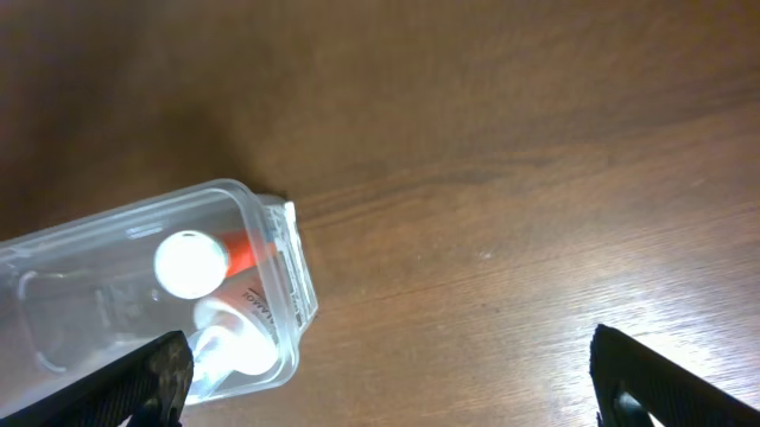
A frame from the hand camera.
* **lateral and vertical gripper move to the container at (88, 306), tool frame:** left: 27.5 centimetres; down: 16.1 centimetres
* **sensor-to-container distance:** 36.2 centimetres
